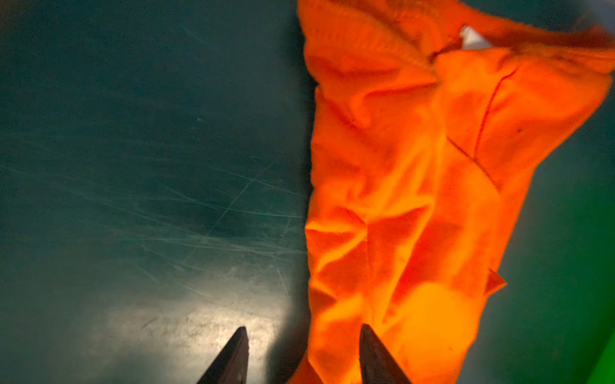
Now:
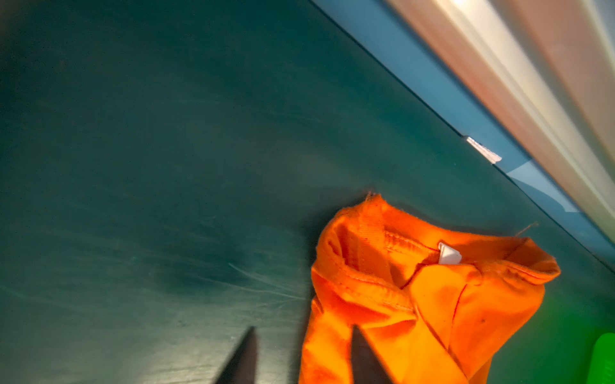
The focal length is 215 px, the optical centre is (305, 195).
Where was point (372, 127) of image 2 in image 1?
out of view
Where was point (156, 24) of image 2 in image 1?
out of view
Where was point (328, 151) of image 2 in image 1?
out of view
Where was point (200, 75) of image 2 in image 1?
out of view
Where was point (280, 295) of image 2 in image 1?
[253, 92]
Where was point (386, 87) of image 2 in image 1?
out of view
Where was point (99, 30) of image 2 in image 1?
out of view
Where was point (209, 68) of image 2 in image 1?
out of view
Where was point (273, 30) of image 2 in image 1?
out of view
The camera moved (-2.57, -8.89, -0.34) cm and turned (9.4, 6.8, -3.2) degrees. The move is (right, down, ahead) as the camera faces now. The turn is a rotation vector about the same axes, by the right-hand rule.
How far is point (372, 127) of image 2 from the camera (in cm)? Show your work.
In image 1: out of view, so can't triangulate
Depth by eye ≈ 14.3 cm
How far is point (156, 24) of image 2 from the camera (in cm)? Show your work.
In image 1: out of view, so can't triangulate
Depth by eye ≈ 9.5 cm
